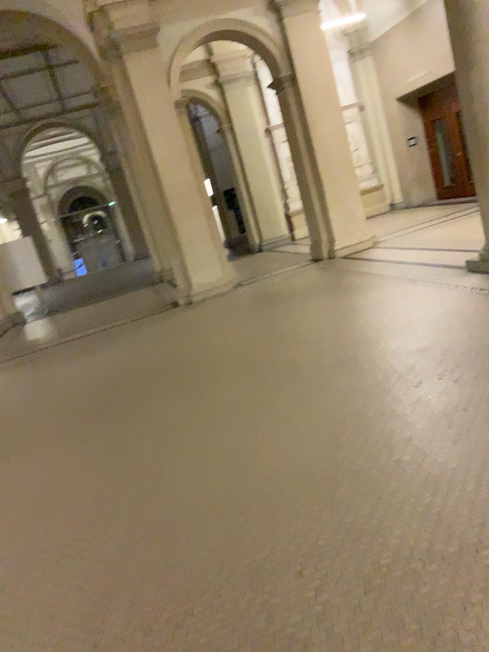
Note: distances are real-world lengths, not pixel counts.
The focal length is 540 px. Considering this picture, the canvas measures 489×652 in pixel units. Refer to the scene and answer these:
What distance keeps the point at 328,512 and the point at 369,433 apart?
0.73 meters

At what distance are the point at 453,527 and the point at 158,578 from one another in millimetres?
1225

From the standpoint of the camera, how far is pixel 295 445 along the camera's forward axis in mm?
3115

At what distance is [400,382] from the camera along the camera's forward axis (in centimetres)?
361

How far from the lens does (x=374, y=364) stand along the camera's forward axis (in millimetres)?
4047

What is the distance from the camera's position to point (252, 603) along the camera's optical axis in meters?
1.99

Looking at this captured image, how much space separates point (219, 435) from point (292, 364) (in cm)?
121

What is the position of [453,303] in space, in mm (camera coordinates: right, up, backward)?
(1892, 142, -4887)

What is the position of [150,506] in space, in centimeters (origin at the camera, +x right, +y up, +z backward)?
(-50, -100, -290)

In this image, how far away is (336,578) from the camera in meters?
2.01

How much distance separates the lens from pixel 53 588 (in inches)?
95.7

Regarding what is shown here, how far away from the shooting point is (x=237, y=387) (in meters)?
4.35

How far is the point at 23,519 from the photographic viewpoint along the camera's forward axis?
3.17 metres

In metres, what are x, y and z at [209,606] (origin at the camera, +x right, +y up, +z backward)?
(-0.13, -1.08, -2.04)

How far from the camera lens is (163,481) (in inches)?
124

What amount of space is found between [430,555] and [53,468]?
106 inches

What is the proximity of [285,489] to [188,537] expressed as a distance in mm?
523
